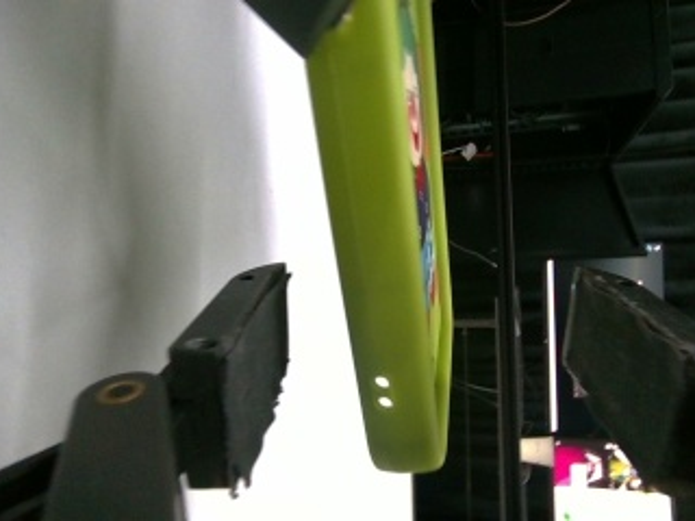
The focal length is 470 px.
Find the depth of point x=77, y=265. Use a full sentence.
Point x=77, y=265 appears at a camera distance of 118 mm.
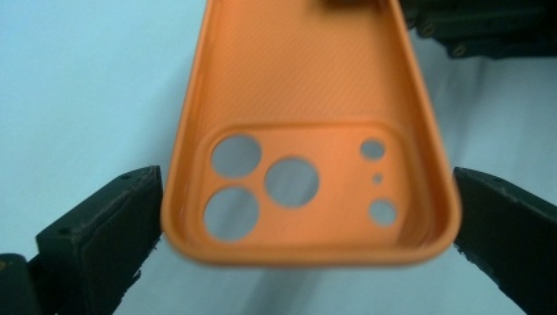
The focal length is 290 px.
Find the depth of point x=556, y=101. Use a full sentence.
Point x=556, y=101 appears at a camera distance of 217 mm.
